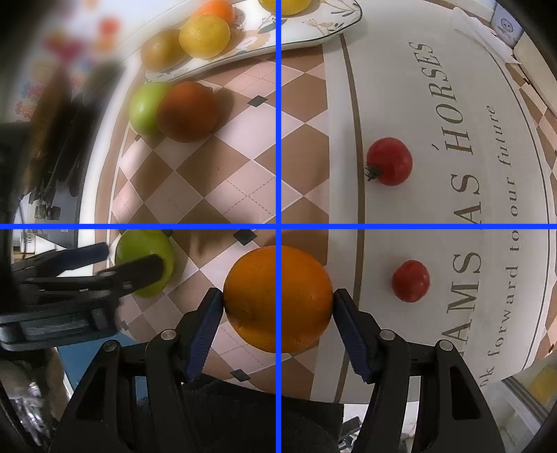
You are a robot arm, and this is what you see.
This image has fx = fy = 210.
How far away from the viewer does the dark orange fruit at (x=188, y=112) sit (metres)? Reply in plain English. Somewhere near 0.134 meters.
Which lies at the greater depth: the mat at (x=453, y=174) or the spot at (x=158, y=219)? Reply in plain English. The more distant is the spot at (x=158, y=219).
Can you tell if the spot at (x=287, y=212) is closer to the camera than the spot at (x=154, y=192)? yes
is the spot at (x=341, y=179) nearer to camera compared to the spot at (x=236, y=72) yes
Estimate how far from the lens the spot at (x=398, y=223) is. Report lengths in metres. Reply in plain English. About 0.128 meters from the camera.
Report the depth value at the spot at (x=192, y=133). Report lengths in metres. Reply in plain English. That's 0.150 meters.
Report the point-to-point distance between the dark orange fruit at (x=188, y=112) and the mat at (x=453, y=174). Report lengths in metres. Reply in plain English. About 0.205 meters apart.
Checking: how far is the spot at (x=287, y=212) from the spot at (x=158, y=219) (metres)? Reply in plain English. 0.127 meters
